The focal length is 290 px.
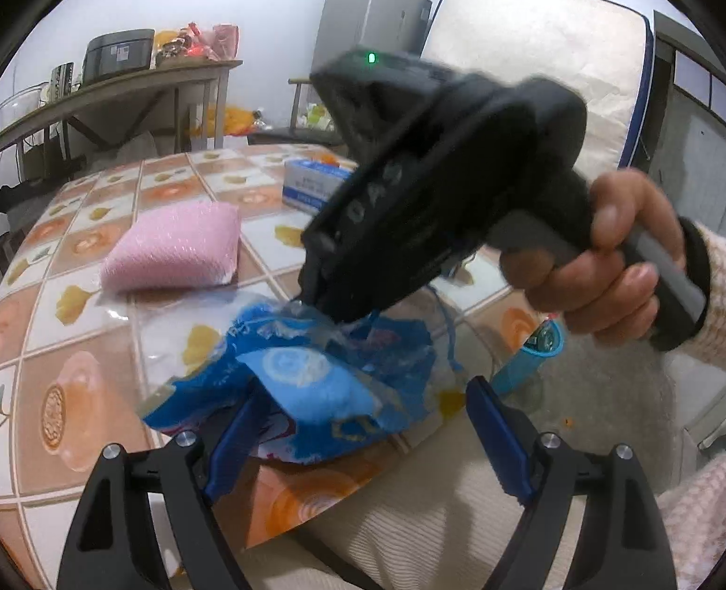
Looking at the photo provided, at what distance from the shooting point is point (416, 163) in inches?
3.05

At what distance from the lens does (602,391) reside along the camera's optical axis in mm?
779

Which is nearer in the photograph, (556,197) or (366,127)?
(556,197)

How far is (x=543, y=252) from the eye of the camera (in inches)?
3.91

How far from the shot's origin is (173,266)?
0.488 ft

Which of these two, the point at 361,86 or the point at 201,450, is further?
the point at 361,86

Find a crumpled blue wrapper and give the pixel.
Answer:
(317, 380)

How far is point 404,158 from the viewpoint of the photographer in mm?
81

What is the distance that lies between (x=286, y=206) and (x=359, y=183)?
230mm

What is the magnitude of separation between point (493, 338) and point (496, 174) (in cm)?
13.8

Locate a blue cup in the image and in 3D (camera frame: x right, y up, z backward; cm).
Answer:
[533, 361], at (40.4, -15.4, -58.5)

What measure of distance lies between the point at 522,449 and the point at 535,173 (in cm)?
9.2

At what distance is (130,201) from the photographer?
270mm

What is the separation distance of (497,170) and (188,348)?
0.161 m

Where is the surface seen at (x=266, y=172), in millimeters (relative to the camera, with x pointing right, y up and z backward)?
(-145, 185, -390)

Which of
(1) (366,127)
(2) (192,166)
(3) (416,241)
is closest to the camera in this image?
(3) (416,241)

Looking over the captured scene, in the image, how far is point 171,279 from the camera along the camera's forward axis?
153mm

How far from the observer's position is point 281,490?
0.299ft

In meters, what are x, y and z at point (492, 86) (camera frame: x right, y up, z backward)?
(0.039, 0.064, -0.065)
